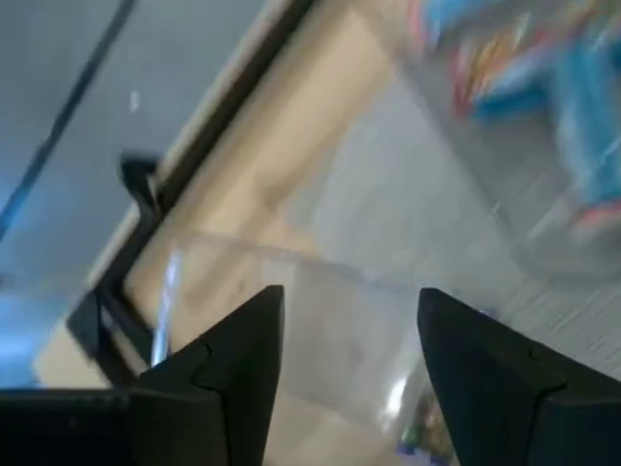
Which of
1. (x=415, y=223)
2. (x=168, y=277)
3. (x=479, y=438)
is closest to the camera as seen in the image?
(x=479, y=438)

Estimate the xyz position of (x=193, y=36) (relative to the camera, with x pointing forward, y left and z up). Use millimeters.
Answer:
(1531, 426, 713)

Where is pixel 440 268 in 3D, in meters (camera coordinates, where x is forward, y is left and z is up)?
(0.331, -0.104, -0.028)

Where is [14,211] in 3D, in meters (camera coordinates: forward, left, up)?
(1.946, 1.364, 0.098)

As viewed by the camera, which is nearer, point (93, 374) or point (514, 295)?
point (514, 295)

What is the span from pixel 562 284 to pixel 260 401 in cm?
28.8

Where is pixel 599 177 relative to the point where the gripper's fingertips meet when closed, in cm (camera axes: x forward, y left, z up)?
(15.7, -17.6, 5.6)

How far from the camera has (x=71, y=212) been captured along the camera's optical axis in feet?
5.88

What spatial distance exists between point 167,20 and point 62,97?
2.015ft

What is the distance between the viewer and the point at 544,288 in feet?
0.98

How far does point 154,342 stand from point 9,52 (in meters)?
2.17

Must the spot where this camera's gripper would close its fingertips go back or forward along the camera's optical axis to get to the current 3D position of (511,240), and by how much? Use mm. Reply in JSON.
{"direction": "forward", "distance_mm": 201}

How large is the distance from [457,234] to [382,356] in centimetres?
11.9

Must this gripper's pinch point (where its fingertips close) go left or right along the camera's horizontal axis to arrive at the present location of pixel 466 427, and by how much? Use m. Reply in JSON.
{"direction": "right", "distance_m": 0.018}

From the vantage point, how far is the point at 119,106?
1678 millimetres

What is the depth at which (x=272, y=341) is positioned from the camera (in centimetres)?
8.7

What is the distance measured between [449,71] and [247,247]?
0.771 ft

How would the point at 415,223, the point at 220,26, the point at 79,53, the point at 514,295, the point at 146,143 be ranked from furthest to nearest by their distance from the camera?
the point at 79,53 > the point at 146,143 > the point at 220,26 > the point at 415,223 > the point at 514,295

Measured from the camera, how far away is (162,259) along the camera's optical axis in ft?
1.48

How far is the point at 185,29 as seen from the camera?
60.79 inches

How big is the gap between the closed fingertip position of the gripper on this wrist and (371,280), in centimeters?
24.9

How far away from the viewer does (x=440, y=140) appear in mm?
332

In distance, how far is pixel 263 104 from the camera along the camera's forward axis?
0.40m

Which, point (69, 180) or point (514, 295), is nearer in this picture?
point (514, 295)

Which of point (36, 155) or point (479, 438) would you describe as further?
point (36, 155)

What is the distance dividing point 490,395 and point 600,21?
29.3 cm

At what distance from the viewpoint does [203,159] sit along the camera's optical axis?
425 millimetres
